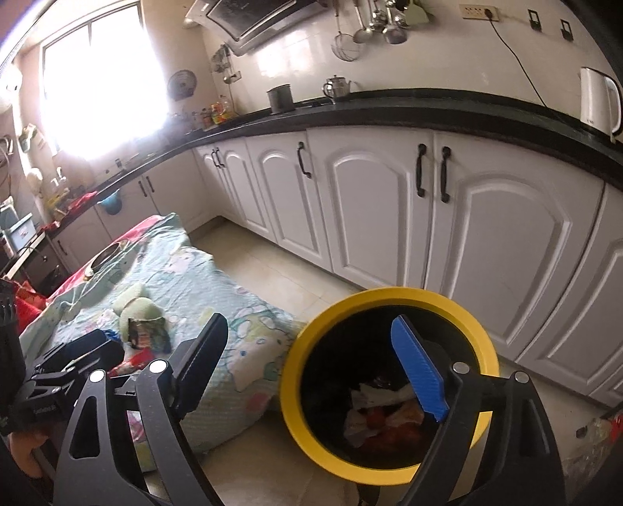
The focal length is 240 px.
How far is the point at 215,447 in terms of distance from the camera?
0.22 metres

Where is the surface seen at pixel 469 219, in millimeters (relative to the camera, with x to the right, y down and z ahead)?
(353, -80, 439)

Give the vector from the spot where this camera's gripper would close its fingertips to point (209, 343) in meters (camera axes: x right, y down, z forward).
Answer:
(-0.046, 0.002, -0.034)

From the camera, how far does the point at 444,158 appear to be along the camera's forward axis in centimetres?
39.9

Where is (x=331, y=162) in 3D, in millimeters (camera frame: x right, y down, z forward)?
(64, -273, 662)

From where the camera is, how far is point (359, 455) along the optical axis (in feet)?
1.04

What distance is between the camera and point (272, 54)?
1.13m

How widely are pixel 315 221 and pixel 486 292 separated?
63.7 cm

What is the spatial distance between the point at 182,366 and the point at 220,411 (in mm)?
197

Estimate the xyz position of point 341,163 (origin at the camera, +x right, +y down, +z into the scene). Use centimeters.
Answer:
(9.0, -26.0, 63.6)

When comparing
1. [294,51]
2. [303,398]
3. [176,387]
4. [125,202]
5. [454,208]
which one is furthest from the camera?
[125,202]

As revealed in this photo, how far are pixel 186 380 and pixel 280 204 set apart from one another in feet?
3.21

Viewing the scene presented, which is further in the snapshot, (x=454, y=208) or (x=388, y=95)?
(x=388, y=95)

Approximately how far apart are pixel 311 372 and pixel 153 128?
225.3cm

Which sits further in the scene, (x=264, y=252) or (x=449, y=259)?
(x=264, y=252)

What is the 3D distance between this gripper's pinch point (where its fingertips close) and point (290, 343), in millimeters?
187

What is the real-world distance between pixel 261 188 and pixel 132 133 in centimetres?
156.7

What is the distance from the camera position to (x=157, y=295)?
36.4cm

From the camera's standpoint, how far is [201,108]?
1.75 meters

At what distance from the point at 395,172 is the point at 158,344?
58.8 cm

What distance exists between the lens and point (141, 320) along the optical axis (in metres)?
0.27

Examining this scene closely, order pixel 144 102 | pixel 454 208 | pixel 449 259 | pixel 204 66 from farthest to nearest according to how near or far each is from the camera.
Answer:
1. pixel 204 66
2. pixel 144 102
3. pixel 449 259
4. pixel 454 208

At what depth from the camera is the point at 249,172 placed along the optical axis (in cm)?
106.1

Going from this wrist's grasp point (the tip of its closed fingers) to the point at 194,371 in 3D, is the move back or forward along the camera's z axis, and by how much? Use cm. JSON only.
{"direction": "back", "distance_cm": 5.1}

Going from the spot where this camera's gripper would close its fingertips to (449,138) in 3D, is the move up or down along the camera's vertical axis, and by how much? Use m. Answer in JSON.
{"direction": "up", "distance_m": 0.269}

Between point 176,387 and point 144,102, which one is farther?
point 144,102

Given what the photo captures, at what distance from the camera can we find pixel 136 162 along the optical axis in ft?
4.80
